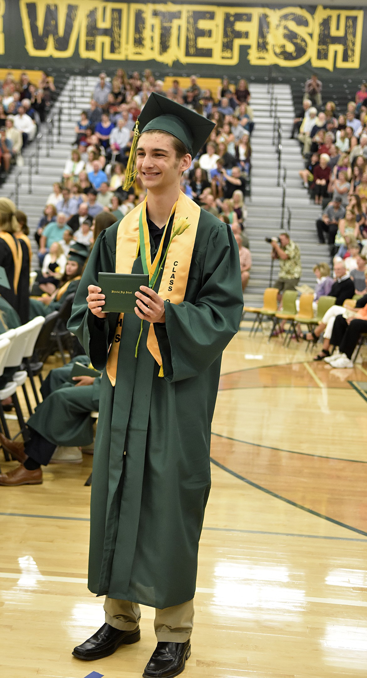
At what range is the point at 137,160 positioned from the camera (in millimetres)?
2445

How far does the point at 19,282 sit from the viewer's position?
584cm

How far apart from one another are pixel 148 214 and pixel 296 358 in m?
7.54

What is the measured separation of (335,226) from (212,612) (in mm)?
12651

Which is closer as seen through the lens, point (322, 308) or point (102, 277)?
point (102, 277)

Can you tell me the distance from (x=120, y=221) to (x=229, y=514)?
2.20m

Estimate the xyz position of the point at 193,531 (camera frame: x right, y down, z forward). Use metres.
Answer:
(0.03, 0.69, 2.43)

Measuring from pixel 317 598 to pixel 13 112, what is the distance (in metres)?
18.6

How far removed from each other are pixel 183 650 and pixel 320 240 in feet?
44.5

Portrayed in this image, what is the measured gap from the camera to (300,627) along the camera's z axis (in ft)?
9.30

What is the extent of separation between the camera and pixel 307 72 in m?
21.9

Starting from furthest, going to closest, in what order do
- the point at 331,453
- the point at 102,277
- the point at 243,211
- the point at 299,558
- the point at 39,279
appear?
1. the point at 243,211
2. the point at 39,279
3. the point at 331,453
4. the point at 299,558
5. the point at 102,277

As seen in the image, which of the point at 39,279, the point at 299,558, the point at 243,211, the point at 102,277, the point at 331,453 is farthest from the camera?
the point at 243,211

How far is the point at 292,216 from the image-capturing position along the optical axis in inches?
641

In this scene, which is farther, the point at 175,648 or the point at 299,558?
the point at 299,558

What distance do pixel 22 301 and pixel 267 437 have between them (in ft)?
7.99

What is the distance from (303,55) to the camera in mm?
21844

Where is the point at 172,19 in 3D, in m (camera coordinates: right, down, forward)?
(-0.35, -10.44, 22.11)

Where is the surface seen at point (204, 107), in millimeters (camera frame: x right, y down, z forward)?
(585, -6387, 18719)

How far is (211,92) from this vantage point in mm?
21141

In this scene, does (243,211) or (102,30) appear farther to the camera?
(102,30)

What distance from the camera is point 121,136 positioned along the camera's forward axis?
1745cm

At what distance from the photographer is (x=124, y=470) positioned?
240 cm
